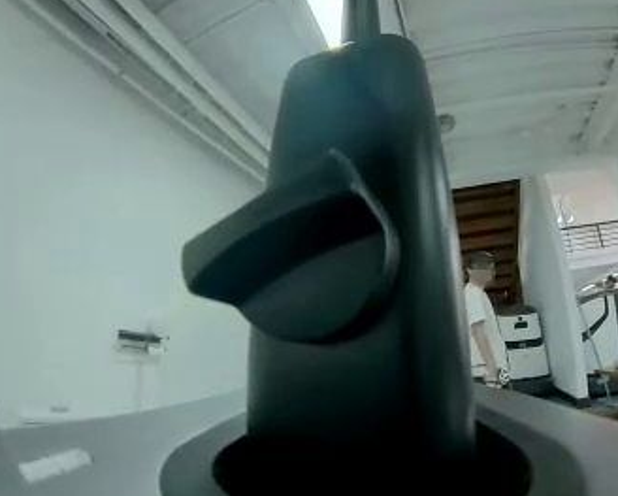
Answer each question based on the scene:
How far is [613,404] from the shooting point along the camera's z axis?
126.9 cm

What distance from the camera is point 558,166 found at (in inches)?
77.37

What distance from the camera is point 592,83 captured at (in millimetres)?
1284

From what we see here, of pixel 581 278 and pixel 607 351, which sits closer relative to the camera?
pixel 607 351

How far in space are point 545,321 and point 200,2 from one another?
3857 millimetres

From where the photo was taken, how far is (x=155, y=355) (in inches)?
61.10

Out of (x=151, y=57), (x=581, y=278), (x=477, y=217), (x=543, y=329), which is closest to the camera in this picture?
(x=151, y=57)

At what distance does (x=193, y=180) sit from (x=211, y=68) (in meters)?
0.78

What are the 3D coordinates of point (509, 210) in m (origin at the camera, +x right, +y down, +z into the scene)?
(2.286, -0.435, 2.716)

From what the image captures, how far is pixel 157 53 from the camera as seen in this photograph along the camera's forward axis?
4.586 ft

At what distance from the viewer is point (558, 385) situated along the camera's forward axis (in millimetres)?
1867

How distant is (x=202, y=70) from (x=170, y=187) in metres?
0.76

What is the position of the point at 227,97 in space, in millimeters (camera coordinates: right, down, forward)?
(-537, -920, 1660)

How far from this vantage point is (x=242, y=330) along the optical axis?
2.18 m

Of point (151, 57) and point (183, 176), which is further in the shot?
point (183, 176)

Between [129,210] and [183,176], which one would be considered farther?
[183,176]

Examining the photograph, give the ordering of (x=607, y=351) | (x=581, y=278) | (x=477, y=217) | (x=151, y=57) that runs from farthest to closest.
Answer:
(x=581, y=278) > (x=477, y=217) > (x=607, y=351) > (x=151, y=57)

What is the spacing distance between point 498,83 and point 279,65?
5.140 feet

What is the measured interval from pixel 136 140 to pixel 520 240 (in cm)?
381.3

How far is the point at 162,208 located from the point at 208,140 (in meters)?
0.56

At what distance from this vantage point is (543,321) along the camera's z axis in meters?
2.27

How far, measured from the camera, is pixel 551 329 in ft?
6.81

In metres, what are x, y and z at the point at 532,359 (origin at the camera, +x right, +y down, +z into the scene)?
(2.163, 1.161, 2.169)
